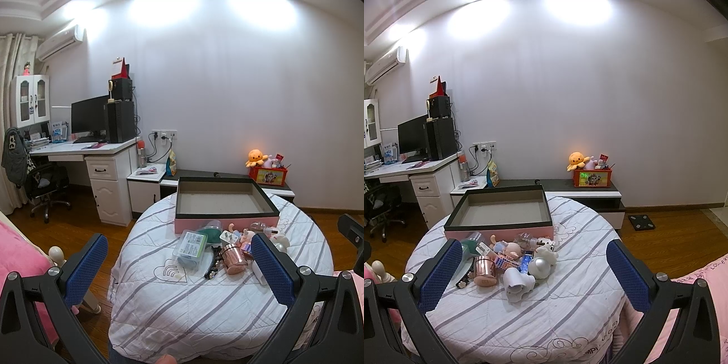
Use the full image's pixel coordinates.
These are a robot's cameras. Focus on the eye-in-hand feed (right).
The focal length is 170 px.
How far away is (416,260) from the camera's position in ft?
1.018

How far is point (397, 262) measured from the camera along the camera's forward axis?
3.236ft

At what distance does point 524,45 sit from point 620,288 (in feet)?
5.898

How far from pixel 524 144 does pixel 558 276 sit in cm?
139.5

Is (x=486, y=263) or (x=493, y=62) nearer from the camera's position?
(x=486, y=263)

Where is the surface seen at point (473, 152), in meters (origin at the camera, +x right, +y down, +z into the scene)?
(-0.719, -0.300, 1.605)

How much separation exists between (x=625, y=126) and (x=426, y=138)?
1.821 m

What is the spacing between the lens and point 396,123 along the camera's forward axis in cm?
148.5

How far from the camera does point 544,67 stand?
1317 millimetres

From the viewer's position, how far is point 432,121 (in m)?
1.176

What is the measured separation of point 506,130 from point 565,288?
1.485 meters

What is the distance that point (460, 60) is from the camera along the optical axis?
126.9cm

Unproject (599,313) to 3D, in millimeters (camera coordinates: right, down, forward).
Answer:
(97, 220, 221)

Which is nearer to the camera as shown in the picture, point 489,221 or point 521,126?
point 489,221

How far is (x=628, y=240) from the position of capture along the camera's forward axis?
135.3cm

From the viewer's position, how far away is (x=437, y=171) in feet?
3.882
